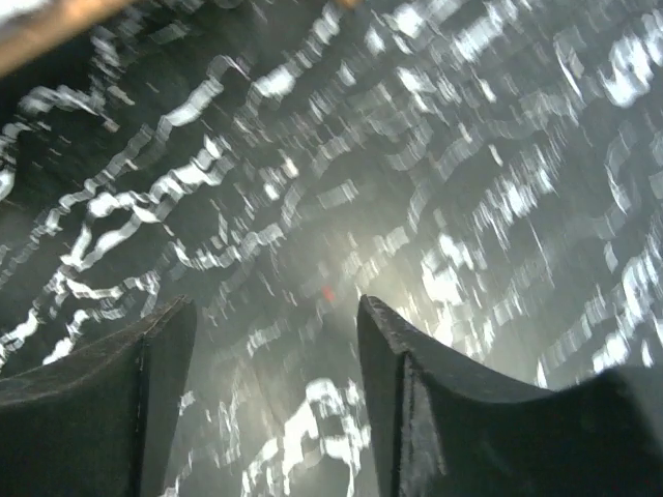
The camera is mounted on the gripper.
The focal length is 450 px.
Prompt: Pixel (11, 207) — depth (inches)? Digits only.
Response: 13

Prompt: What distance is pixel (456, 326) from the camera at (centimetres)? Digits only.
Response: 31

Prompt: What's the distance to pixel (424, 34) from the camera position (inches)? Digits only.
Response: 14

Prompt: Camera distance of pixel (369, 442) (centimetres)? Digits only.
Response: 30

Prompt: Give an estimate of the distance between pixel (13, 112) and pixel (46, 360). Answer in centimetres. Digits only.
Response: 20

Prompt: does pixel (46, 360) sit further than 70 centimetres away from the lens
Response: No.

